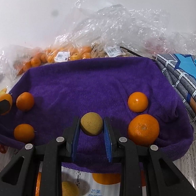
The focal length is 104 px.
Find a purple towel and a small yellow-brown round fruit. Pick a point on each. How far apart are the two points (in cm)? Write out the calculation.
Purple towel: at (98, 83), depth ≈ 21.6 cm
Small yellow-brown round fruit: at (91, 126), depth ≈ 10.3 cm
Gap in the image plane ≈ 5.6 cm
Depth gap = 21.6 − 10.3 = 11.3 cm
Distance = √(gap in the image plane² + depth gap²) = √(5.6² + 11.3²) = 12.6 cm
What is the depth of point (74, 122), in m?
0.104
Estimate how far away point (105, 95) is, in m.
0.187
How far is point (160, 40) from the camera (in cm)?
25.6
